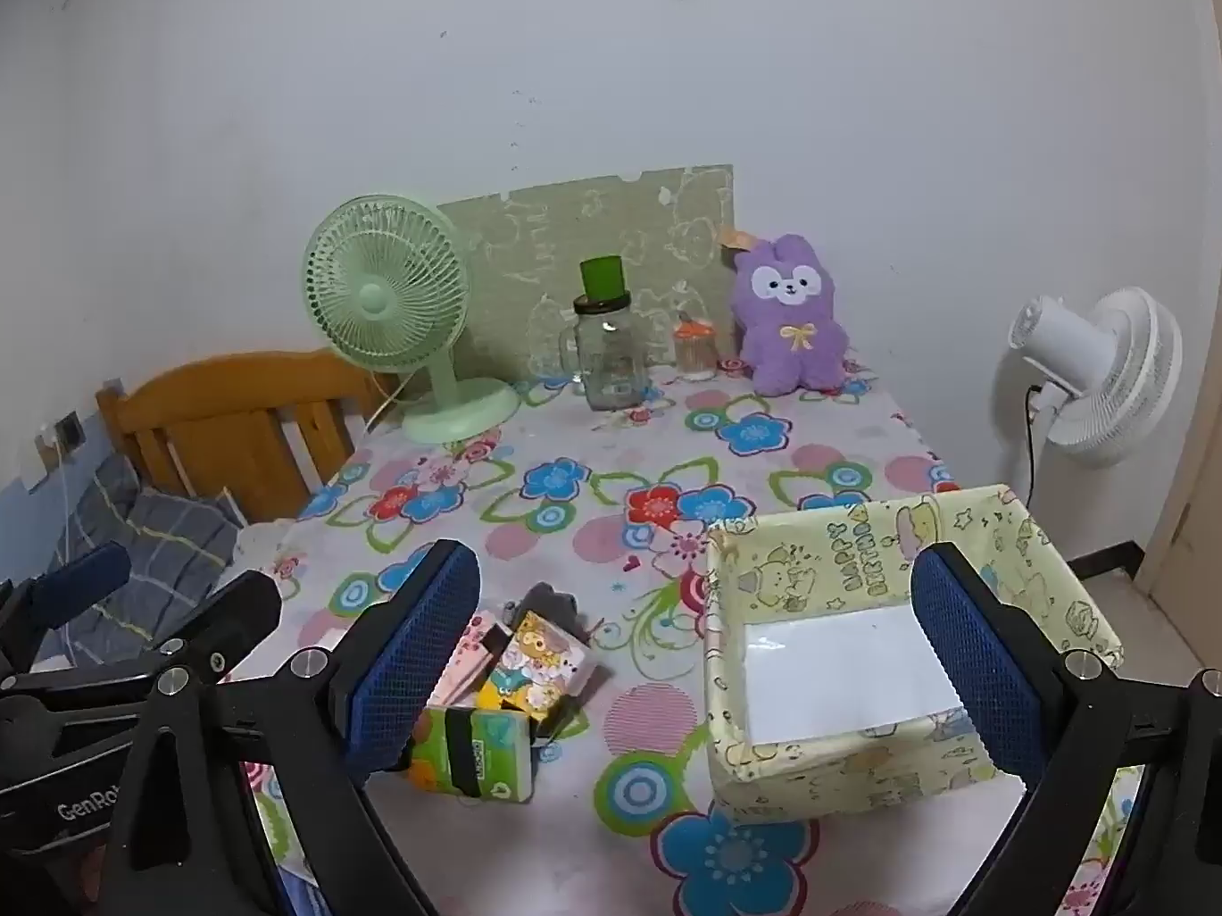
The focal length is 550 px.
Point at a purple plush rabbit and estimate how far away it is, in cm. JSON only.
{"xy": [784, 295], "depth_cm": 67.7}
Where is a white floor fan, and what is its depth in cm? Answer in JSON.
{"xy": [1110, 367], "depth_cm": 61.8}
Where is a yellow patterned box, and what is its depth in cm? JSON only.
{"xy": [803, 564], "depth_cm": 31.8}
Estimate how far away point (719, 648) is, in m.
0.228
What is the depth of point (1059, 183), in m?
0.711
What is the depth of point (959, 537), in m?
0.313
